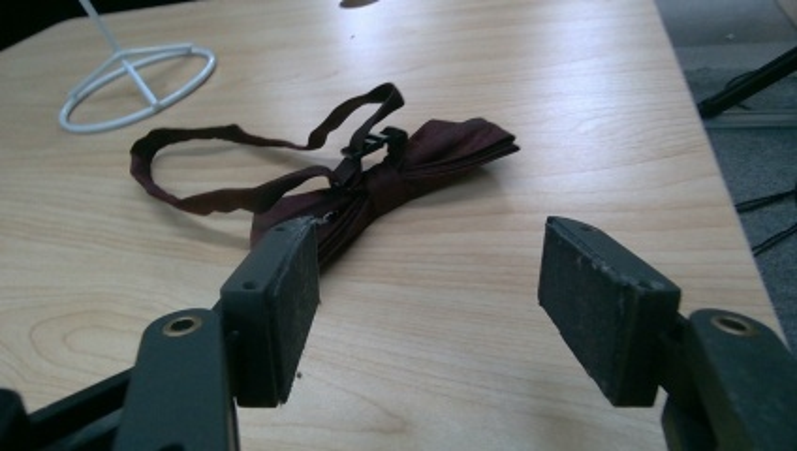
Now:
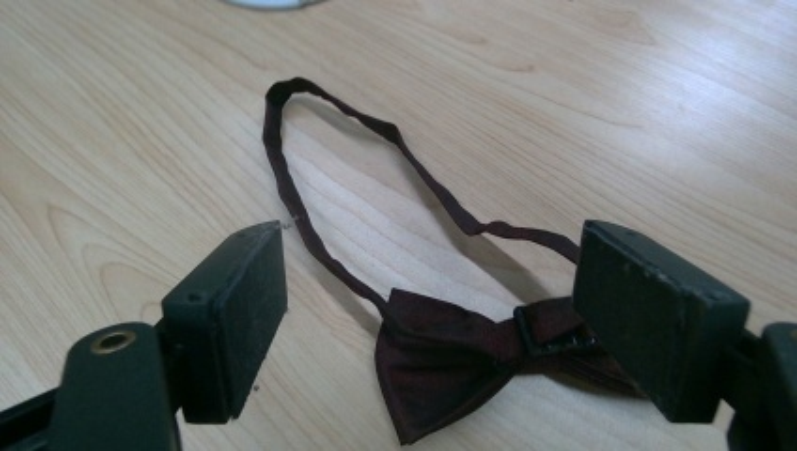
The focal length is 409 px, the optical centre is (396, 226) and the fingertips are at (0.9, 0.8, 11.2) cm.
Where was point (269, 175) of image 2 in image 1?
[144, 200]
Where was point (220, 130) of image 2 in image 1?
[99, 195]
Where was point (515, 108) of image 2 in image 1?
[331, 92]
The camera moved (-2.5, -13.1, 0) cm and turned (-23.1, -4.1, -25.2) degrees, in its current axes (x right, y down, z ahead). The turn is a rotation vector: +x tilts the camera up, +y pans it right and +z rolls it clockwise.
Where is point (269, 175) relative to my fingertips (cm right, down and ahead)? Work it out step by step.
In image 1: (144, 200)
Lens distortion: small
Without the rotation = (144, 200) rotated by (23.1, 4.1, 25.2) degrees = (221, -89)
Parallax in y = -89 - 175 = -264 px
Pixels from centre = -89 - 226 = -315 px
Depth = (focal length × move down - pixels from centre × move ahead) / parallax = (409 × (-13.1) - (-315) × 0) / (-264) = (-5357.9 - 0) / (-264) = -5357.9 / (-264) = 20.3 cm
Right of the camera = (x - centre x) × depth / focal length = (269 - 396) × 20.3 / 409 = -6.3 cm
Down from the camera = (y - centre y) × depth / focal length = (175 - 226) × 20.3 / 409 = -2.5 cm
From the fingertips = (right, down, depth) - fingertips = (-6.3, -2.5, 20.3) - (0.9, 0.8, 11.2) = (-7.2, -3.3, 9.1) cm
Between the fingers? no
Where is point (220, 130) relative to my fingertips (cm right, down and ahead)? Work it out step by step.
In image 1: (99, 195)
Lens distortion: small
Without the rotation = (99, 195) rotated by (23.1, 4.1, 25.2) degrees = (175, -119)
Parallax in y = -119 - 130 = -249 px
Pixels from centre = -119 - 226 = -345 px
Depth = (focal length × move down - pixels from centre × move ahead) / parallax = (409 × (-13.1) - (-345) × 0) / (-249) = (-5357.9 - 0) / (-249) = -5357.9 / (-249) = 21.5 cm
Right of the camera = (x - centre x) × depth / focal length = (220 - 396) × 21.5 / 409 = -9.3 cm
Down from the camera = (y - centre y) × depth / focal length = (130 - 226) × 21.5 / 409 = -5.0 cm
From the fingertips = (right, down, depth) - fingertips = (-9.3, -5.0, 21.5) - (0.9, 0.8, 11.2) = (-10.2, -5.8, 10.3) cm
Between the fingers? no
